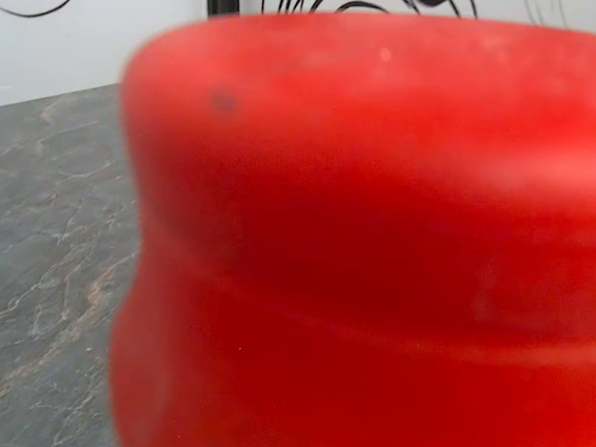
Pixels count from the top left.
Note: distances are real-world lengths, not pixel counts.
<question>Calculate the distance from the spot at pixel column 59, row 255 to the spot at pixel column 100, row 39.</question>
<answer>About 360 millimetres.</answer>
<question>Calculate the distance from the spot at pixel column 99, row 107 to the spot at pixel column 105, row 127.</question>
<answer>About 55 millimetres.</answer>
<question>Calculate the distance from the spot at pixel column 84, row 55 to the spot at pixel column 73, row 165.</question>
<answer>About 230 millimetres.</answer>
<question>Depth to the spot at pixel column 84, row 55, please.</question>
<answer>About 621 millimetres.</answer>
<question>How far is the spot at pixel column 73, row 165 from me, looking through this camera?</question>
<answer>About 440 millimetres.</answer>
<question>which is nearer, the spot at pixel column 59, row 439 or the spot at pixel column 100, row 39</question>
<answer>The spot at pixel column 59, row 439.</answer>
